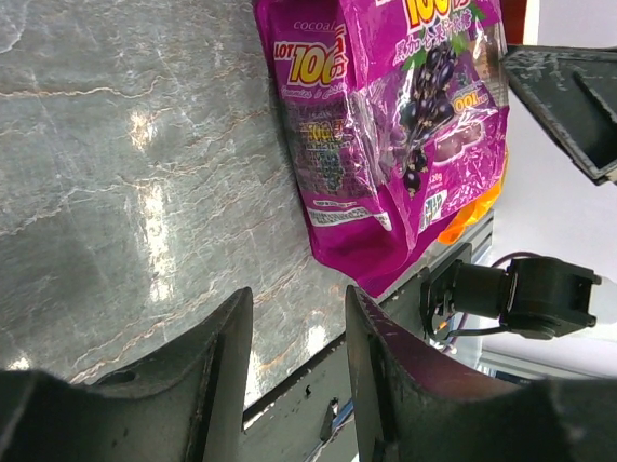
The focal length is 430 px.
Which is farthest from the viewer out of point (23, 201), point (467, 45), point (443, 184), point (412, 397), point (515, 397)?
point (443, 184)

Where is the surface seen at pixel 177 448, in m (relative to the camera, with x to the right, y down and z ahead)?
(-0.018, 0.031, 0.058)

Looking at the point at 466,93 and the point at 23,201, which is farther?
the point at 466,93

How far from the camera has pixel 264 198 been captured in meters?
0.22

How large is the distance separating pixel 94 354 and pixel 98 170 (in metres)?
0.07

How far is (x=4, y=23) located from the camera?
11.5cm

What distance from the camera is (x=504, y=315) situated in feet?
1.55

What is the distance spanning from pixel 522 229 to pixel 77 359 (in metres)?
0.79

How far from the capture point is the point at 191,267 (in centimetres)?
18.2

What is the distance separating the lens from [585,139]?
0.23m

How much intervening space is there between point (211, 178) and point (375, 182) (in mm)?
78

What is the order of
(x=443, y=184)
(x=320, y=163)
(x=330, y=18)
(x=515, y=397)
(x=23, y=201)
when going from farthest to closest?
1. (x=443, y=184)
2. (x=320, y=163)
3. (x=330, y=18)
4. (x=23, y=201)
5. (x=515, y=397)

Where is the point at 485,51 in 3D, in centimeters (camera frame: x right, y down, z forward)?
(10.1, -10.3, 24.5)

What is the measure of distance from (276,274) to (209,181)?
0.07m

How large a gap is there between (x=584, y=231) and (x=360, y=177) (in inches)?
26.87

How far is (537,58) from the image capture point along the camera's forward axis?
0.23 meters

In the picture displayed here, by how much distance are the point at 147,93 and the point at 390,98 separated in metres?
0.11

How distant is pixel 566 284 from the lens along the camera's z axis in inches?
17.45

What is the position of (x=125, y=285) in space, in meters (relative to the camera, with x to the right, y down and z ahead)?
(-0.068, 0.020, 0.155)

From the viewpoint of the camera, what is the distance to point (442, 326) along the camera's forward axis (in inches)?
20.14

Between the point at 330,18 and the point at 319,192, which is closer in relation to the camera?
the point at 330,18

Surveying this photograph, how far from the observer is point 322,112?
19.2cm

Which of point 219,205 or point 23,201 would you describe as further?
point 219,205
